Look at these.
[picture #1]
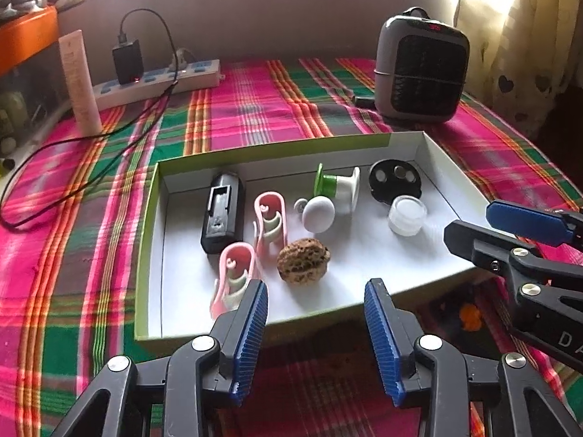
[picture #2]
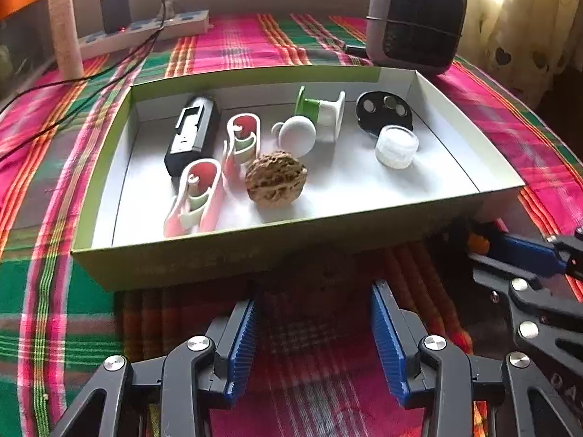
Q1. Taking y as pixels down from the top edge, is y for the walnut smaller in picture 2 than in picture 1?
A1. Yes.

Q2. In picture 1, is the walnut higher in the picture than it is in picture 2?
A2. No.

